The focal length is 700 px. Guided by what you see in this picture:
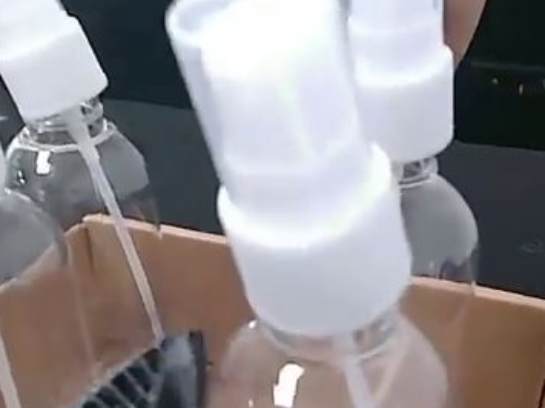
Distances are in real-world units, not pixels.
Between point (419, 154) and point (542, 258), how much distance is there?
0.622ft

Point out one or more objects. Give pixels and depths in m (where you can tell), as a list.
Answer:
- cardboard box [499, 355]: 0.196 m
- capped bottle [298, 186]

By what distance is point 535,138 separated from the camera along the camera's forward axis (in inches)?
70.70

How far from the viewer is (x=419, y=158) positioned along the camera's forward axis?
0.438 feet

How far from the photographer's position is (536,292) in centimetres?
27.8

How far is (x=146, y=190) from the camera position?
0.641 ft

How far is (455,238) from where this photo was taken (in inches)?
5.79

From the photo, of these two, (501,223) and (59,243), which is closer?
(59,243)

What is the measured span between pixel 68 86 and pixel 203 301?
3.58 inches

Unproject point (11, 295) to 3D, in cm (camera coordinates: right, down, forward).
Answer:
(-5.3, 1.9, 14.1)

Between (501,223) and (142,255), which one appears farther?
(501,223)

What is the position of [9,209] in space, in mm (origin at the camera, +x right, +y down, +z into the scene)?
(-52, 1, 137)

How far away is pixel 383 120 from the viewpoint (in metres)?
0.129

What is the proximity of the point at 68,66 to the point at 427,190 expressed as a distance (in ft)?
0.282

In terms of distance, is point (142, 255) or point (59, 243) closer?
point (59, 243)

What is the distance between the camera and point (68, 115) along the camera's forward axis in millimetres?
167

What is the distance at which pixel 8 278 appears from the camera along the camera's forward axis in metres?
0.138

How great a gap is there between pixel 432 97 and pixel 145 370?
0.070 m
